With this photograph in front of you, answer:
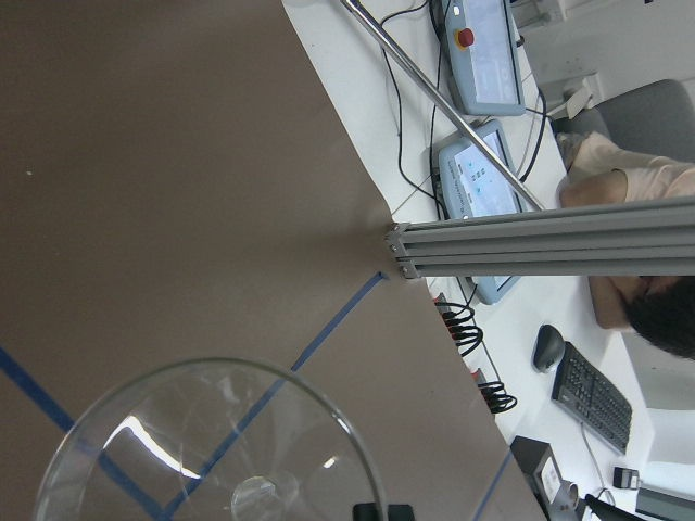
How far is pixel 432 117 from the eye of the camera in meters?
0.848

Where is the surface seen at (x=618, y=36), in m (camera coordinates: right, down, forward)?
(1.089, -0.916, 2.025)

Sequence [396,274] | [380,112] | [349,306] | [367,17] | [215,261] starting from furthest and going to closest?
[380,112], [367,17], [396,274], [349,306], [215,261]

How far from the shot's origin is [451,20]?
0.842 metres

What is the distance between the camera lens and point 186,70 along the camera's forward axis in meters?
0.447

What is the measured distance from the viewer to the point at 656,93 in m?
1.571

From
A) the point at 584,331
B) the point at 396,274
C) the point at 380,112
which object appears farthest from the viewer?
the point at 584,331

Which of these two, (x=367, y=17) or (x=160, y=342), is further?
(x=367, y=17)

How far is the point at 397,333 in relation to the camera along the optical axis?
2.054ft

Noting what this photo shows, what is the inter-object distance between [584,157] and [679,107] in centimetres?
37.6

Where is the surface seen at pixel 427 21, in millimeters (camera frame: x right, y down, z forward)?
(133, -408, 850)

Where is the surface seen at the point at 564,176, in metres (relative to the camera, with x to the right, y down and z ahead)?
(0.511, -0.206, 1.194)

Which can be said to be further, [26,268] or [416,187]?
[416,187]

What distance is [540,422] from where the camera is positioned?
1033 millimetres

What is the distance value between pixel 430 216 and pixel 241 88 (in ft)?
1.435

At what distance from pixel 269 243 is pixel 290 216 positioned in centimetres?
3.8

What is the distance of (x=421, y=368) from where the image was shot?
0.655 m

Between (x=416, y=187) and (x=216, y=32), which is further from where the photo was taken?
(x=416, y=187)

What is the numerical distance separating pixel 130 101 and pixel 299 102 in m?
0.176

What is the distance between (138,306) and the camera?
41.3 cm

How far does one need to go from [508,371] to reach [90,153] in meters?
0.811

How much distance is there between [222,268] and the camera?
465 millimetres

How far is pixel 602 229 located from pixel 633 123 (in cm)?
146.2
